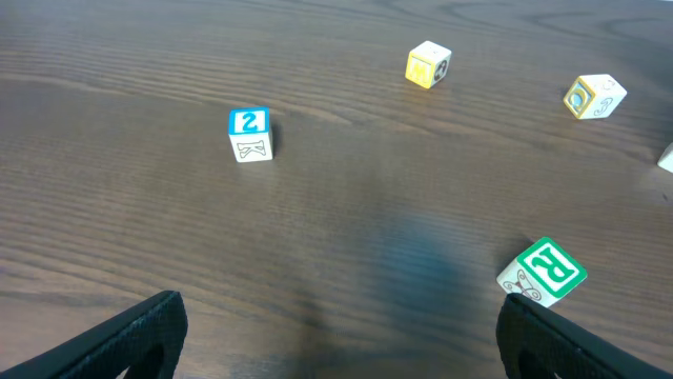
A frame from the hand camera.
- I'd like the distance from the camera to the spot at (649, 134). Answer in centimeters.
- 31.0 centimeters
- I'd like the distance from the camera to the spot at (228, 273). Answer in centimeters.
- 21.8 centimeters
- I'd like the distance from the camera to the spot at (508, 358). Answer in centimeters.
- 9.0 centimeters
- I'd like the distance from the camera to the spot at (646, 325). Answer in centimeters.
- 20.5 centimeters
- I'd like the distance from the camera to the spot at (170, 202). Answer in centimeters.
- 25.0 centimeters
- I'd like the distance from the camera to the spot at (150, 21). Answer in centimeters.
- 41.0 centimeters
